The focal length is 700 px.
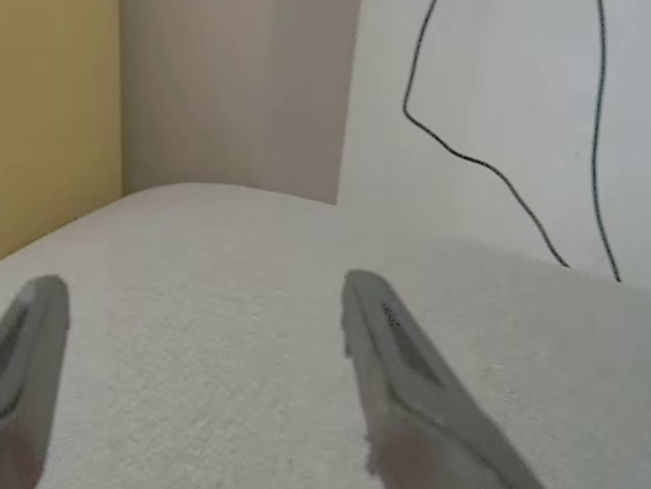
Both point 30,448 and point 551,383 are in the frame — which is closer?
point 30,448

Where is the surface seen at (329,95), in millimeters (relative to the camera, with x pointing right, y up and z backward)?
(4, 172, -821)

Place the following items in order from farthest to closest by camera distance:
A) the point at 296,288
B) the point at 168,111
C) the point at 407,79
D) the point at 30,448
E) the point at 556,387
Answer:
the point at 407,79, the point at 168,111, the point at 296,288, the point at 556,387, the point at 30,448

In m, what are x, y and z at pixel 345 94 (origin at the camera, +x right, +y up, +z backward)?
(0.023, 0.182, -0.864)

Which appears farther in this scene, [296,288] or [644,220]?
[644,220]

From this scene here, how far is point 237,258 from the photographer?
1.620ft

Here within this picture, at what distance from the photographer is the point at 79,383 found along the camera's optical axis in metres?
0.347

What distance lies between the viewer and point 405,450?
0.083m

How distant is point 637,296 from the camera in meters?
0.529

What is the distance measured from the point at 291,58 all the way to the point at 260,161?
0.106 metres

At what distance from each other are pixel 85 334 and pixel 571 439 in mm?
261

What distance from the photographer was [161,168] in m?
0.751

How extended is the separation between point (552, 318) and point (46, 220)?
446 mm

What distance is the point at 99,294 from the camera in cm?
42.9

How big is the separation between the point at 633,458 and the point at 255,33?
1.530 ft

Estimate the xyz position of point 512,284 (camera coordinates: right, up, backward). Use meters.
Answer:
(0.125, -0.027, -0.510)

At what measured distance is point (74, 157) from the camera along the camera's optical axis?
2.147ft

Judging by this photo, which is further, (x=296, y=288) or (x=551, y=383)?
(x=296, y=288)

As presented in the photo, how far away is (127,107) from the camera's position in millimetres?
734

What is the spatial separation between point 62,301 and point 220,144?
0.634 metres

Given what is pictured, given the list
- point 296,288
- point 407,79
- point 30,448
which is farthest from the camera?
point 407,79

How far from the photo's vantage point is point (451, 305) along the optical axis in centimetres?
47.1

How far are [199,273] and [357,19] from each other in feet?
1.588
